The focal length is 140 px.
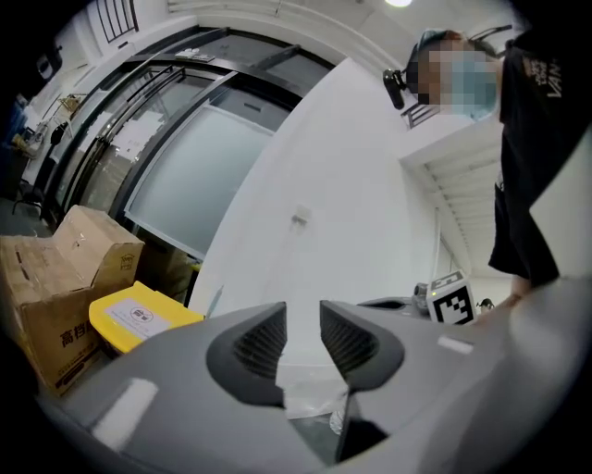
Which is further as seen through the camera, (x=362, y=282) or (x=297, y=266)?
(x=362, y=282)

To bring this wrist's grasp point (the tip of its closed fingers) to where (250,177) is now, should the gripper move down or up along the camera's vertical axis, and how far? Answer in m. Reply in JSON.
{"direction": "up", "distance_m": 0.367}

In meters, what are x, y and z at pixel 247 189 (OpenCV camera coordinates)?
(-0.258, -0.246, 0.659)

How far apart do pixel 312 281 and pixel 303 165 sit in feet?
2.270

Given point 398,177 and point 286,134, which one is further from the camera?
point 398,177

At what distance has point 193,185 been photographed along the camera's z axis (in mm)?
831

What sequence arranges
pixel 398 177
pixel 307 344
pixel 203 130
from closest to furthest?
pixel 307 344, pixel 203 130, pixel 398 177

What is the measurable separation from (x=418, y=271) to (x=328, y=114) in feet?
5.981

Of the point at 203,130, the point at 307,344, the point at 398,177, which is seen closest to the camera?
the point at 307,344

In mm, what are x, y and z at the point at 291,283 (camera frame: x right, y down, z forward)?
(-37, 246, 724)

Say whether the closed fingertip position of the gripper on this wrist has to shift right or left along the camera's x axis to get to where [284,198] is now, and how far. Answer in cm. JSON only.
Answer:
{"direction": "left", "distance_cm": 8.5}

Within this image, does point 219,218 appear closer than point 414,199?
Yes

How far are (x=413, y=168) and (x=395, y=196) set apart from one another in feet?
2.588

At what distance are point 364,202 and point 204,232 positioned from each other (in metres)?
1.159

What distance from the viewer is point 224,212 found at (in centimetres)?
90.2

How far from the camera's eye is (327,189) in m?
0.840

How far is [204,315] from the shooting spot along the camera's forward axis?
54.4 centimetres

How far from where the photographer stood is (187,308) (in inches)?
19.83

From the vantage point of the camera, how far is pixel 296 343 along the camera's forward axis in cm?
70.4

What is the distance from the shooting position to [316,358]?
0.734 meters

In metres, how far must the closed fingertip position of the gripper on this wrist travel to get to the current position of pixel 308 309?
0.735

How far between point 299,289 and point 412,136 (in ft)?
6.325

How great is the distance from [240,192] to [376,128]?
150.7 cm

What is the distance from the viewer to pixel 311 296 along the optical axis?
0.761m

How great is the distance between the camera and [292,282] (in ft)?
2.381

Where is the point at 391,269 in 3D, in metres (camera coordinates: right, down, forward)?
(0.800, 0.275, 1.055)

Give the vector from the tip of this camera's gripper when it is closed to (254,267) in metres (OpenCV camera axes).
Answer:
(-0.223, 0.090, 0.549)
